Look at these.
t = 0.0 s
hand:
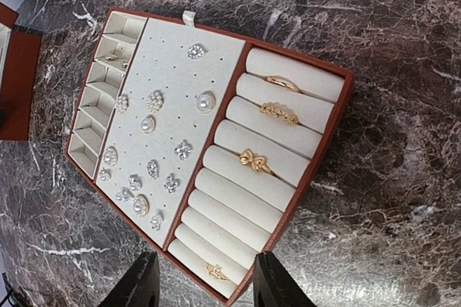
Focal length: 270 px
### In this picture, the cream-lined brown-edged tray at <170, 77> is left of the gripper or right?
Looks like left.

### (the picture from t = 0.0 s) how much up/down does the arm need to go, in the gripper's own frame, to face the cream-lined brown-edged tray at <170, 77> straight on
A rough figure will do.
You need 4cm up.

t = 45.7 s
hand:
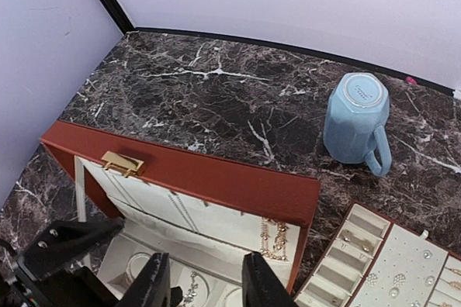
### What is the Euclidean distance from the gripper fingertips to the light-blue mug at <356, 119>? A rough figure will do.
roughly 24cm

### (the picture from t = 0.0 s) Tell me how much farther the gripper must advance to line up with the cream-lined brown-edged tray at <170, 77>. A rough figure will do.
It's 11cm.

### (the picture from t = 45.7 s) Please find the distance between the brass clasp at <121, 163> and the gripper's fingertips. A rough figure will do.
Around 9cm to the brass clasp at <121, 163>.

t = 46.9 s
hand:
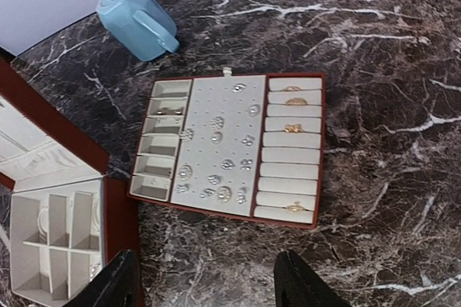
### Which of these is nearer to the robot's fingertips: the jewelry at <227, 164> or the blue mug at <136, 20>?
The jewelry.

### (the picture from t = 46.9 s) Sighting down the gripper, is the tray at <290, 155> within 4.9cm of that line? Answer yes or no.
no

